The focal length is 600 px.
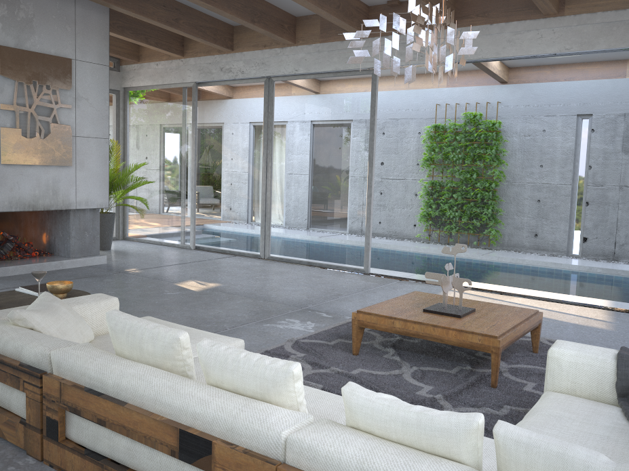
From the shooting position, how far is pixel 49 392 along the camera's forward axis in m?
2.70

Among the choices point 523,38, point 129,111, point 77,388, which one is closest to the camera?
point 77,388

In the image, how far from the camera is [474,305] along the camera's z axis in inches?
188

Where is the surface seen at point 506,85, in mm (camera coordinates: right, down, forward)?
(3527, -2767, 11014)

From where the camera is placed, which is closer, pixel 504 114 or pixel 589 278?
pixel 589 278

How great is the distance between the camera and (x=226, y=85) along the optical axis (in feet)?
30.9

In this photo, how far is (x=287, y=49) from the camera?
27.9 ft

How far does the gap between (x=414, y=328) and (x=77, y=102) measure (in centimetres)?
566

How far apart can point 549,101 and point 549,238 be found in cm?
243

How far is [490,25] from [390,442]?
6074 mm

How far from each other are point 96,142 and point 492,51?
16.9 ft

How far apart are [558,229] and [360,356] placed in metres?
7.43

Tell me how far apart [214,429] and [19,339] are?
134cm

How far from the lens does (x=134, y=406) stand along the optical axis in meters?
2.40

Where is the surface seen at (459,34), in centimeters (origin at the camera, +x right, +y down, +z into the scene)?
(171, -237, 707)

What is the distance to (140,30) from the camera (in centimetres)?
896

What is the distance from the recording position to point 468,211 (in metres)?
11.4

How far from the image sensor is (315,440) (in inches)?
75.9

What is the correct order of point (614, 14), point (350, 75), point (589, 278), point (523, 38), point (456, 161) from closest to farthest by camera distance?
point (614, 14) < point (523, 38) < point (350, 75) < point (589, 278) < point (456, 161)

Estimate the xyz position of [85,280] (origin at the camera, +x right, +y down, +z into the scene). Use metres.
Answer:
(-2.70, 0.53, 7.09)

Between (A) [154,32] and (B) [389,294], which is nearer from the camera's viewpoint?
(B) [389,294]

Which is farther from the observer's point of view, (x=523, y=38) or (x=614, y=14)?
(x=523, y=38)

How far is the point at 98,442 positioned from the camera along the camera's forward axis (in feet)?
8.35
